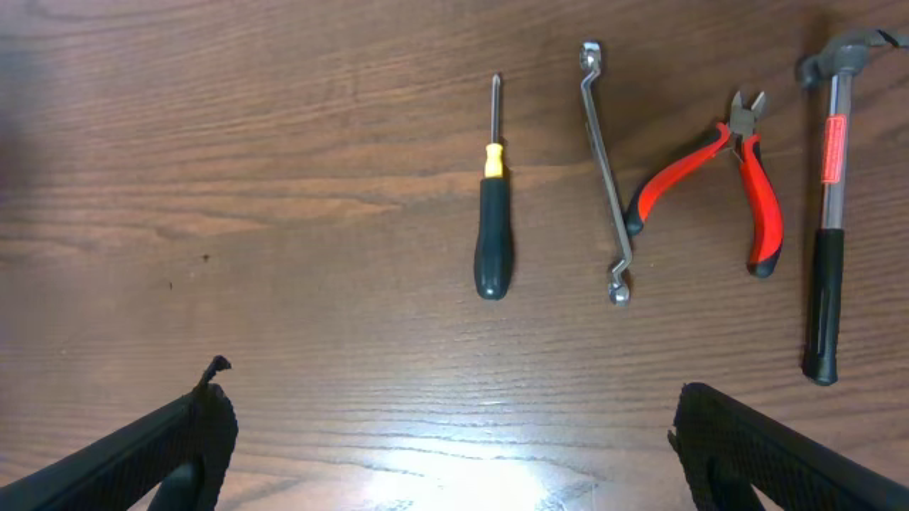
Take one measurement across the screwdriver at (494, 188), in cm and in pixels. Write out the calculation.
Physical span ~ 15.1 cm
Endpoints: (494, 74), (494, 298)
Span in the image = 298 - 74 = 224 px
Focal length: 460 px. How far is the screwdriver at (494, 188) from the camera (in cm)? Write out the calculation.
Distance = focal length * physical span / span in the image = 460 * 15.1 / 224 = 31.0 cm
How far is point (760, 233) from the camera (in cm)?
25.6
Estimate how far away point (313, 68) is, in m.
0.35
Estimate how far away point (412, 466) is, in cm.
29.6
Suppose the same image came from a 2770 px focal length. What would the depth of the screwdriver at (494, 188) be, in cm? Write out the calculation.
Distance = focal length * physical span / span in the image = 2770 * 15.1 / 224 = 186.7 cm
